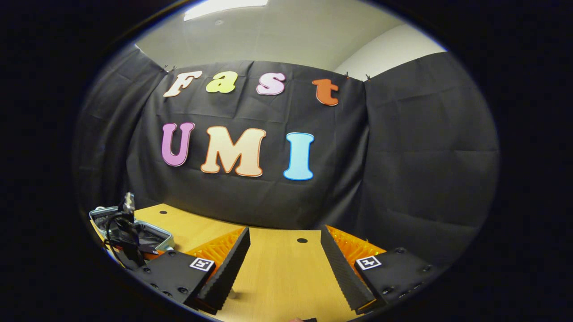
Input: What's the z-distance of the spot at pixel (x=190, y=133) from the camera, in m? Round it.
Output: Looks like 0.72 metres.
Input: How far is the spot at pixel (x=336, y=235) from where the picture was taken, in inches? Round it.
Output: About 5 inches.
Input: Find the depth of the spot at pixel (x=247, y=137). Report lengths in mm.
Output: 777 millimetres, roughly.
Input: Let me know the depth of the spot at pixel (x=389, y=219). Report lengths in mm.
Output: The depth is 579 millimetres.
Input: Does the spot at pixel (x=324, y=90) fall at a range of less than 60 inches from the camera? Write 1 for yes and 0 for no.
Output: 1
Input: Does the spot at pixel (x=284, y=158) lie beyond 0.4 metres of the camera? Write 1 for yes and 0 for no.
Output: 1
